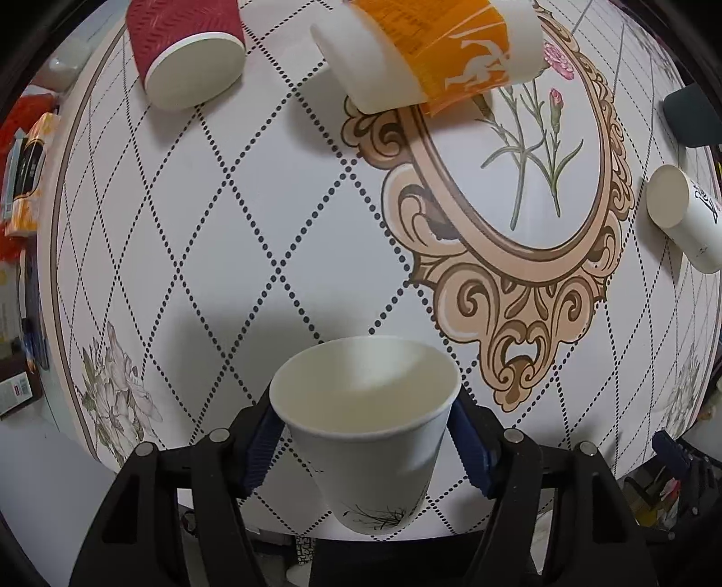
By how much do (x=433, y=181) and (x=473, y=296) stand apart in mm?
62

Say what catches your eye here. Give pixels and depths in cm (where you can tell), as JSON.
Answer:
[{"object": "orange-and-white cup", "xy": [433, 50]}, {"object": "red cup", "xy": [187, 50]}, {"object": "white paper cup", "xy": [368, 434], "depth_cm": 7.2}, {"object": "dark teal cup", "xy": [691, 118]}]

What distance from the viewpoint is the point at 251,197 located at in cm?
13.0

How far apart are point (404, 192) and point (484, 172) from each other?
46mm

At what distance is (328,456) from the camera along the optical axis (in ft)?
0.259

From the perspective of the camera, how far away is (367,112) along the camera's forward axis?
10.6 cm

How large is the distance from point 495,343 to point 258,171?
15.9 cm

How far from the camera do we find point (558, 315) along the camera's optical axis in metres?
0.135

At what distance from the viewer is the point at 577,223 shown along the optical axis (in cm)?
12.5

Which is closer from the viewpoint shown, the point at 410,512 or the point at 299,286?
the point at 410,512

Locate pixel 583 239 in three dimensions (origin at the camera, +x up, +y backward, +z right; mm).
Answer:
(41, -126, 135)

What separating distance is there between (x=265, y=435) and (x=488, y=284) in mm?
124

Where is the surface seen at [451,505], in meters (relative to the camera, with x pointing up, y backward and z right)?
(-0.147, -0.159, 0.065)

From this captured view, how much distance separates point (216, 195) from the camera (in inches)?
5.12

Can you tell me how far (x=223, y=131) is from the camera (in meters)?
0.123

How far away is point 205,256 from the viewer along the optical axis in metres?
0.136

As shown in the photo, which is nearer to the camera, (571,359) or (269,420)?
(269,420)

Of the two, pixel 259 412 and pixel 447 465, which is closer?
pixel 259 412
